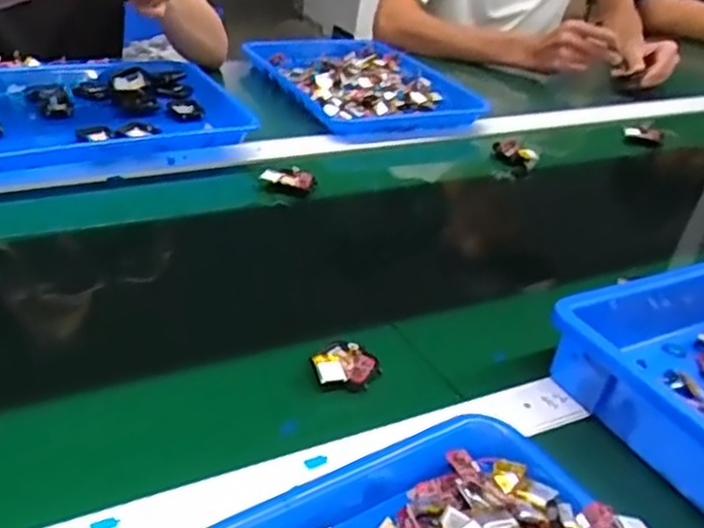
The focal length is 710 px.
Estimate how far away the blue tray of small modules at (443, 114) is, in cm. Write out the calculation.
Endpoints: (242, 46), (488, 110)
Real size ~ 35.5 cm
Size in the image = sqrt((488 - 242)**2 + (110 - 46)**2) = 254 px
Distance from the camera = focal length * real size / size in the image = 710 * 35.5 / 254 = 99.2 cm
